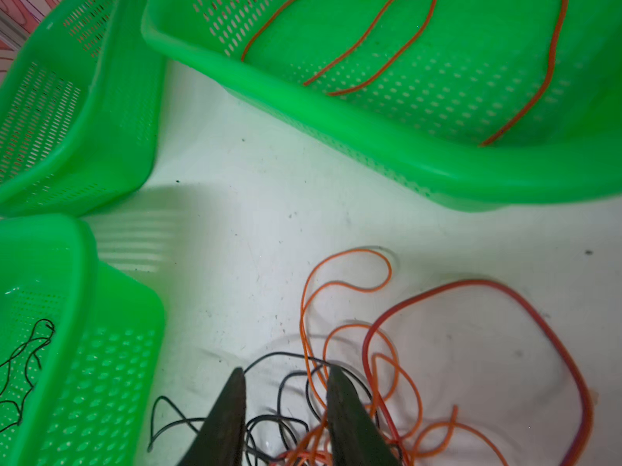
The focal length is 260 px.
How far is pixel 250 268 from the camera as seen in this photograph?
8.38 inches

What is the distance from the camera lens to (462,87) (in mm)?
202

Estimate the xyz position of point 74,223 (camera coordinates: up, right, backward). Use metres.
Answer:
(0.006, -0.154, -0.153)

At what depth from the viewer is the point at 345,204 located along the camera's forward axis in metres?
0.205

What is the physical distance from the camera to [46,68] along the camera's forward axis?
0.395 meters

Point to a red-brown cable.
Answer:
(480, 280)

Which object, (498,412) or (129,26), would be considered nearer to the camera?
(498,412)

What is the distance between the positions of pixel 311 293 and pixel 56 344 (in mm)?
148

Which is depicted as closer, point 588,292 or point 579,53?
point 588,292

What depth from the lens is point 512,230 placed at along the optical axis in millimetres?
166

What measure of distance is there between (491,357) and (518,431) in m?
0.030

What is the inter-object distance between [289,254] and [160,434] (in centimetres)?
16.2

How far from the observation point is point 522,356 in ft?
0.477

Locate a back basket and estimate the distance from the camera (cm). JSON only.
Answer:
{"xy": [367, 133], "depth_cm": 10.6}

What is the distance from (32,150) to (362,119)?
0.507 metres

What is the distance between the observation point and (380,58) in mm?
236

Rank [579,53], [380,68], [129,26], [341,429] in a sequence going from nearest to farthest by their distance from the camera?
[341,429]
[579,53]
[380,68]
[129,26]

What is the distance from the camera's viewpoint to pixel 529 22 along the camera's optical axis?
0.661ft

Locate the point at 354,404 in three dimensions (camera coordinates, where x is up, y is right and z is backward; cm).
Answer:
(-4.5, 1.2, -7.5)
